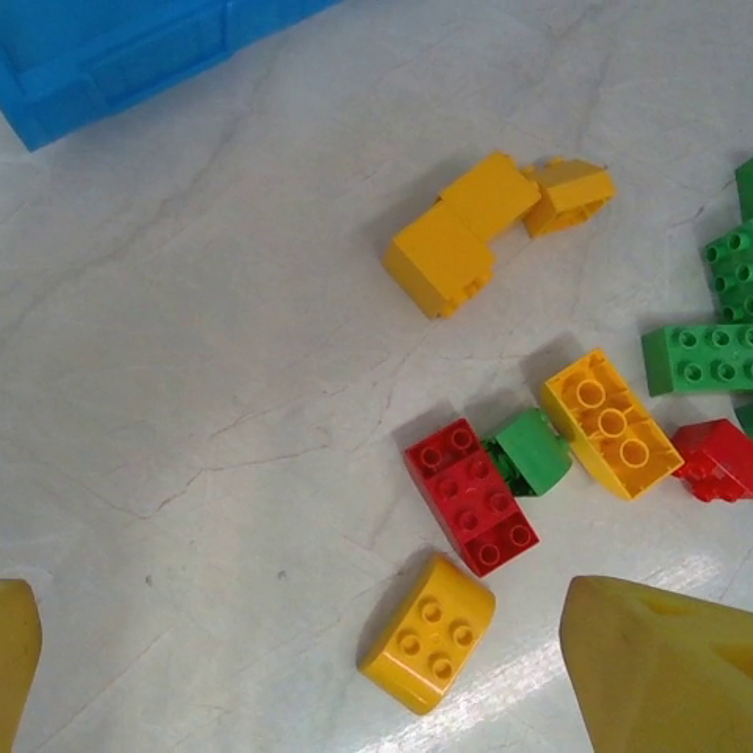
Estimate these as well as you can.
Q: Does the yellow brick near (430,639) measure over 2 in across? Yes or no?
A: no
Q: To reach the yellow brick near (430,639), does the red lego near (730,469) need to go left or right, judging by the image?
A: left
Q: Locate the green brick near (716,356) first; is the yellow brick near (430,639) on its left or right side in the image?
A: left
Q: Assuming the green brick near (716,356) stays put, should the yellow brick near (430,639) be carried down or up in the picture to reach it?
A: up
Q: Which way, up or down in the image, would the yellow brick near (430,639) have to slide to end up at the red lego near (730,469)?
A: up
